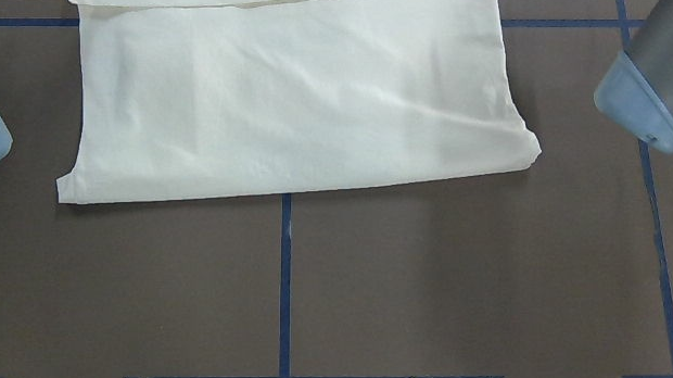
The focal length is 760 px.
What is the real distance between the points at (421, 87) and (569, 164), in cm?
18.4
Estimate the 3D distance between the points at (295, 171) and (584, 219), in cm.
31.6
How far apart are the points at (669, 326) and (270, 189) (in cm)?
43.5
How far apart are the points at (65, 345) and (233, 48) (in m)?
0.365
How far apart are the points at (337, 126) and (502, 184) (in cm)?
19.1
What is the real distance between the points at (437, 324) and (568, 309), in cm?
13.7
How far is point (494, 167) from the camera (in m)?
0.822
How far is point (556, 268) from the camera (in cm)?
79.9
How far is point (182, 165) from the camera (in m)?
0.813
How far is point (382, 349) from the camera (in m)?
0.768
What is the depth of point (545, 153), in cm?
84.4
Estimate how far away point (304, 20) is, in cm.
89.5
